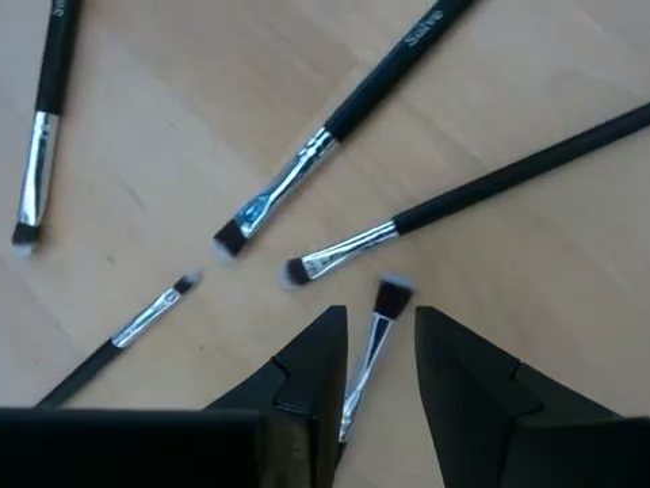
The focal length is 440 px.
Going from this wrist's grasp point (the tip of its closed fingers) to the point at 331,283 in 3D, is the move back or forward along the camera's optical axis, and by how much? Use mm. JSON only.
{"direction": "forward", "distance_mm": 28}

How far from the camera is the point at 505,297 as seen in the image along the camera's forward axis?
4.82 inches

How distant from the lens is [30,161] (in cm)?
16.3

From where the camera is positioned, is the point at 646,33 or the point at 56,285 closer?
the point at 646,33

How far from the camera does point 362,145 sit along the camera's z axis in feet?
0.436

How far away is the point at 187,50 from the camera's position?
0.488 feet

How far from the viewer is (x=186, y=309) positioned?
0.499ft

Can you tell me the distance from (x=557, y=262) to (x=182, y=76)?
132mm

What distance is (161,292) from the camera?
0.154 metres

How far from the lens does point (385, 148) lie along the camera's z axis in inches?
5.15

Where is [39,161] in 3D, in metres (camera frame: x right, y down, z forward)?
(-0.104, -0.030, 0.162)

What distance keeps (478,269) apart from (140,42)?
13.6 cm

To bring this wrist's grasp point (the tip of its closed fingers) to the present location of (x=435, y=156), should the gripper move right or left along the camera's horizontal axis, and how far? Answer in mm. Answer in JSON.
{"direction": "right", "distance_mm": 19}

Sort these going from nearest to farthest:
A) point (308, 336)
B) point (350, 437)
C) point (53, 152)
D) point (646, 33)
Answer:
point (308, 336)
point (646, 33)
point (350, 437)
point (53, 152)

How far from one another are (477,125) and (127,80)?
11.9 cm

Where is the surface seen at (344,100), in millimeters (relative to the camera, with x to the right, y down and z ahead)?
(6, -44, 134)

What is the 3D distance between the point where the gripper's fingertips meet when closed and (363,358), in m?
0.030

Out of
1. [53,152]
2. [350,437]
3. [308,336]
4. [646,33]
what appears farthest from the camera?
[53,152]

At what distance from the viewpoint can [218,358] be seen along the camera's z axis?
14.9 cm

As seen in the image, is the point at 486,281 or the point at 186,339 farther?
the point at 186,339

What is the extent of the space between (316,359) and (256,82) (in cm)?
10.1

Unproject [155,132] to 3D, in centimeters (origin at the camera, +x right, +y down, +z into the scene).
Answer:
(-5.9, -3.9, 15.3)

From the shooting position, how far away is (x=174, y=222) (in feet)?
0.499

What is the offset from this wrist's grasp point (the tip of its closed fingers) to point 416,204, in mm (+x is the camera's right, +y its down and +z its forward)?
(13, -32, 19)

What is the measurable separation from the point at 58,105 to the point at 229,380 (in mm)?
116

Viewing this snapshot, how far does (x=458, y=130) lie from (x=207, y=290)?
0.311ft
